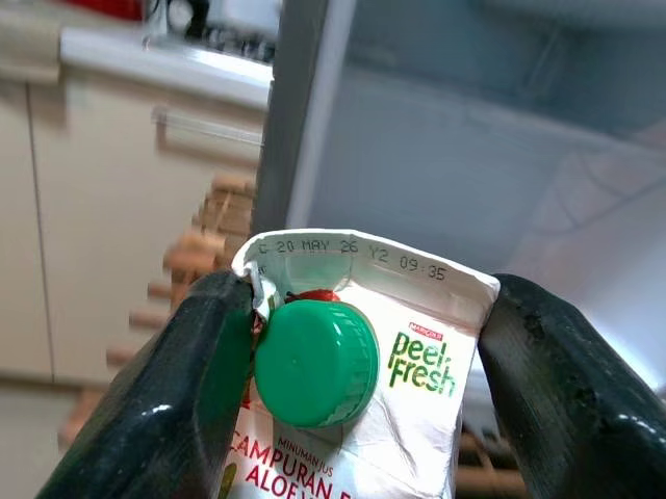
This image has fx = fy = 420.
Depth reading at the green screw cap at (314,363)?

about 8.3 centimetres

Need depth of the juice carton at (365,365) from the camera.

about 8.5 centimetres

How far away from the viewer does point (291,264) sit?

about 10.2 centimetres

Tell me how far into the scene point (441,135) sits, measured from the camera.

about 44.4 centimetres

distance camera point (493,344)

about 8.8 centimetres

